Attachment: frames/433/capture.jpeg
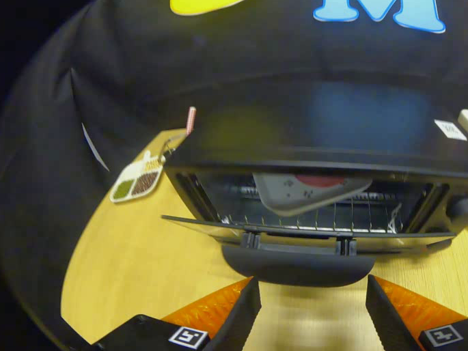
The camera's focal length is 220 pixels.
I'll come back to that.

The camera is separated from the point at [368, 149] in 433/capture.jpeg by fifteen centimetres.
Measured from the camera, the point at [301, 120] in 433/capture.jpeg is twenty-one centimetres away.
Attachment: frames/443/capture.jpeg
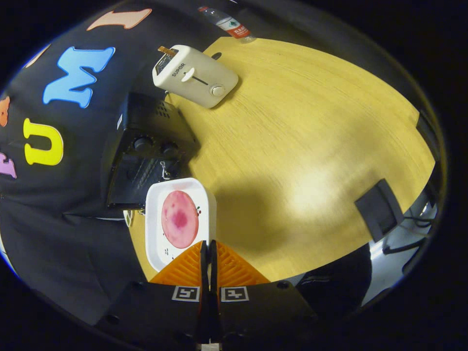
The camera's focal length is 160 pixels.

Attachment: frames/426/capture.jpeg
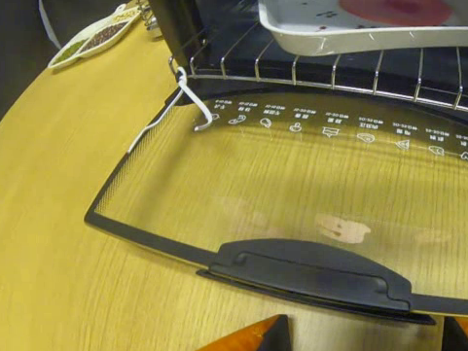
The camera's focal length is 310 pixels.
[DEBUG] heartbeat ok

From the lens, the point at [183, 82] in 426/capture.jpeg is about twenty-two centimetres away.
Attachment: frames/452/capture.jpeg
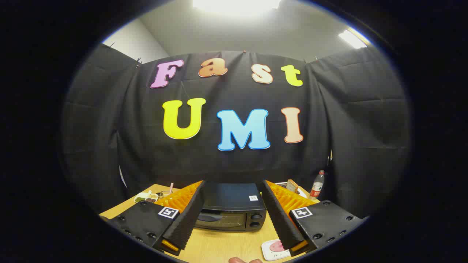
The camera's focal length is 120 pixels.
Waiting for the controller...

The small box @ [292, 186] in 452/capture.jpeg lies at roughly forty-four centimetres from the camera.
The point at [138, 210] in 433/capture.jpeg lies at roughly forty-two centimetres from the camera.
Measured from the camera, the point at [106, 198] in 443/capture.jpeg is thirty-one centimetres away.
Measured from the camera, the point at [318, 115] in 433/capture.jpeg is twenty-two centimetres away.
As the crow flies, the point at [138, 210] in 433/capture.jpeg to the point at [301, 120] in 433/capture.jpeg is thirty-seven centimetres.
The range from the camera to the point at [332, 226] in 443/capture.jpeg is eighteen centimetres.
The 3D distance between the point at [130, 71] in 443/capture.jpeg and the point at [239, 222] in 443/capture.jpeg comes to seventy-four centimetres.
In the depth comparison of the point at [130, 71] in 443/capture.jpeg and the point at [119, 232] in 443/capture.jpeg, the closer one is the point at [130, 71] in 443/capture.jpeg.
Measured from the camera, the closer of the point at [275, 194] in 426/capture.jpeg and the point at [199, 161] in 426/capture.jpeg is the point at [275, 194] in 426/capture.jpeg.
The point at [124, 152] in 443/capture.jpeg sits twenty-six centimetres from the camera.
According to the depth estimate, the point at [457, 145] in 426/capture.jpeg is sixteen centimetres from the camera.
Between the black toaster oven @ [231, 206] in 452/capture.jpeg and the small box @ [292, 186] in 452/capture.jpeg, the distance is thirty centimetres.
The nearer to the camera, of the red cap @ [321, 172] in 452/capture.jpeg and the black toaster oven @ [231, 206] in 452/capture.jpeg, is the black toaster oven.
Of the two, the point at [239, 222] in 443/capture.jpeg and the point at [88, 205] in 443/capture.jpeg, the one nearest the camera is the point at [239, 222] in 443/capture.jpeg.
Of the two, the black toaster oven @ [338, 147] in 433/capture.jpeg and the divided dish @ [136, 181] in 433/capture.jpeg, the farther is the divided dish.
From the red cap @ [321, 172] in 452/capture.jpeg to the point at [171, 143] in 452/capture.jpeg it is ninety-five centimetres.
